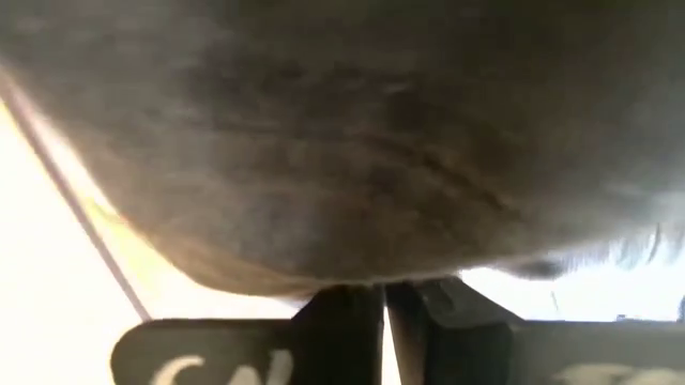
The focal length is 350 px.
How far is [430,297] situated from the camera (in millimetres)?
66

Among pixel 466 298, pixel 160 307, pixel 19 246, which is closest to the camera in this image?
pixel 466 298

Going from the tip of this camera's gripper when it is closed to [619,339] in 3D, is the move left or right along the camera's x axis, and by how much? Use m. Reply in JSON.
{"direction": "right", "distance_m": 0.018}

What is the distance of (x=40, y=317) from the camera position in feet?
0.435

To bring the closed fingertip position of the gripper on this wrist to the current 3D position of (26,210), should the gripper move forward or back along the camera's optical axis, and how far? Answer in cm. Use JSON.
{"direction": "forward", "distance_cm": 2.5}

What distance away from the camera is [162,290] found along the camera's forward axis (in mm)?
160

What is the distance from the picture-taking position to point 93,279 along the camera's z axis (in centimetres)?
14.5

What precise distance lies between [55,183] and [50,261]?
3.1 cm

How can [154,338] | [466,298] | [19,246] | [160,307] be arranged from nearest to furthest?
[154,338], [466,298], [19,246], [160,307]

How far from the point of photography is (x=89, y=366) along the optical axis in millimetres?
140

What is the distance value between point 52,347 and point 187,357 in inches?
5.68

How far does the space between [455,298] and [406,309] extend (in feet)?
0.045

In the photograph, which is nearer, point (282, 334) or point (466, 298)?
point (282, 334)

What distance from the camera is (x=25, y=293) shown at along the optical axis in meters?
0.131

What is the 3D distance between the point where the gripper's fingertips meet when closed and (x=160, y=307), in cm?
11.1

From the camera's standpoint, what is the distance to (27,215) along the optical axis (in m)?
0.134

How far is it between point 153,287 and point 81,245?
0.112 ft

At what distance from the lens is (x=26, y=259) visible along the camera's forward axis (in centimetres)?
13.2

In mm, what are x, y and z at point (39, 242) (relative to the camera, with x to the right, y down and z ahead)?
(-119, 20, 135)

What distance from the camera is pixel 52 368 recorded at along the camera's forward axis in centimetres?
13.3

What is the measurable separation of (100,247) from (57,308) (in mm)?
27

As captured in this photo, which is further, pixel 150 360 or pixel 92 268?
pixel 92 268

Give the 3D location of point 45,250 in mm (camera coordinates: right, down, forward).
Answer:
(-117, 23, 136)

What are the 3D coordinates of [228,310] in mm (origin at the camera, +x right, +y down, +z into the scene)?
(-58, 61, 177)

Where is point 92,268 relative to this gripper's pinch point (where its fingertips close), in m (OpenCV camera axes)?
(-0.115, 0.014, 0.036)

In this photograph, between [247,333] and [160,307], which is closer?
[247,333]
